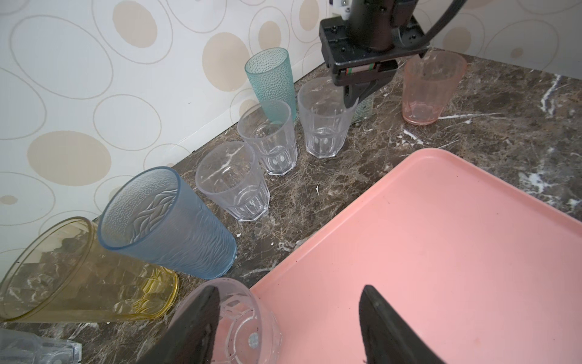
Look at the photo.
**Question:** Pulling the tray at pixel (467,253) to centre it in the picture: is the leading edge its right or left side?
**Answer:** left

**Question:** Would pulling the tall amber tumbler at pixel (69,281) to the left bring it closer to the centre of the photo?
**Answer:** no

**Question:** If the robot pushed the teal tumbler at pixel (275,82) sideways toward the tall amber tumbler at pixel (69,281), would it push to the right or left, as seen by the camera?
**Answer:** left

